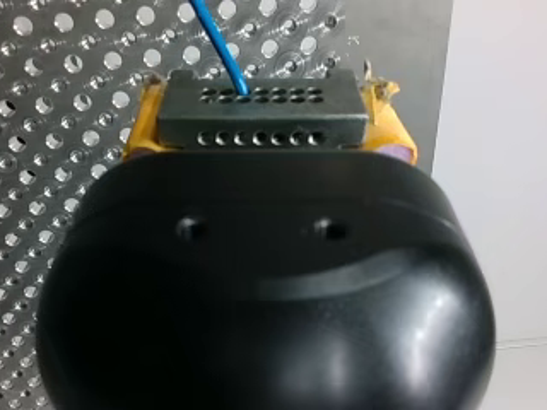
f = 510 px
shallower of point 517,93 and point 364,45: Point 364,45.
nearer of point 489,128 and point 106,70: Point 106,70.
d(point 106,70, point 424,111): 0.170 meters.
